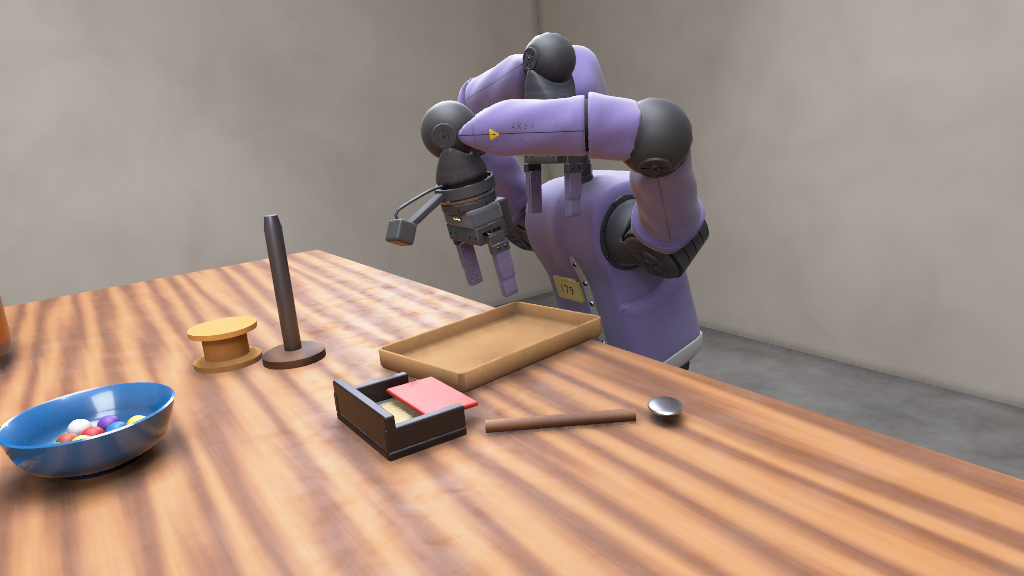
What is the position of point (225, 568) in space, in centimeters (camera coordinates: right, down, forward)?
(-20.0, 19.6, 51.8)

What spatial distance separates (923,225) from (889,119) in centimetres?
38.3

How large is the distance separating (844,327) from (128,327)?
253.8 centimetres

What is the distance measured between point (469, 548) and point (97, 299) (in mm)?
1230

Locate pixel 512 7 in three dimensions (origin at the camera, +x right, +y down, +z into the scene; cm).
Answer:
(0.3, -150.4, 398.0)

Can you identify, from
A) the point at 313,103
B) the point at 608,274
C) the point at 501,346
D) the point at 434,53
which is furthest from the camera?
the point at 434,53

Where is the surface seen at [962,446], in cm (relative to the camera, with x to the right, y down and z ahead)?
(133.1, 46.8, 219.3)

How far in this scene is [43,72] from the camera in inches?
113.59

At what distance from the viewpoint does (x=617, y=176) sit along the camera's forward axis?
3.641 feet

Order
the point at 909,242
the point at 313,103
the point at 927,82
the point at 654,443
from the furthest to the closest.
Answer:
the point at 313,103
the point at 909,242
the point at 927,82
the point at 654,443

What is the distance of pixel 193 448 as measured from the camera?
0.721 m

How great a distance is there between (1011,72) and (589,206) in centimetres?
189.2

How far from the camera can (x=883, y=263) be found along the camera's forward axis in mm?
2689

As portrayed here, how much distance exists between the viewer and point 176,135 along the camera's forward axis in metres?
3.177

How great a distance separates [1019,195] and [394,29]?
2.713 metres

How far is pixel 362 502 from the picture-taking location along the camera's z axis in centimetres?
59.0

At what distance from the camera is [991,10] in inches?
88.01

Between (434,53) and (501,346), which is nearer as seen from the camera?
(501,346)

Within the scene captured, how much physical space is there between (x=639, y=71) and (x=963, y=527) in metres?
3.261

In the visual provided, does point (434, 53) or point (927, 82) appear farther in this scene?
point (434, 53)

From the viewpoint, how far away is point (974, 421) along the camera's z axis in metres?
2.339

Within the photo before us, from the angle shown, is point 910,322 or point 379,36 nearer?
point 910,322

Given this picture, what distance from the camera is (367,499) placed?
59.4 centimetres
